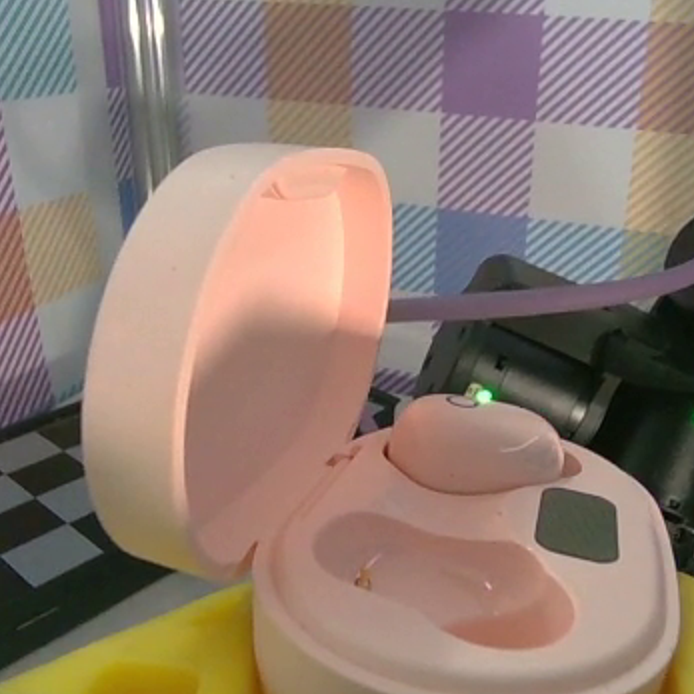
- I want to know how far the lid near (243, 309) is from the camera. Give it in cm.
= 8.1
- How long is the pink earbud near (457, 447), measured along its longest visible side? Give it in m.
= 0.020
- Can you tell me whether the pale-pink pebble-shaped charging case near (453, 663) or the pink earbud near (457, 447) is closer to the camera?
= pale-pink pebble-shaped charging case
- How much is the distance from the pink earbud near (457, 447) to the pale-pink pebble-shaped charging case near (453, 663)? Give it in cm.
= 3.2
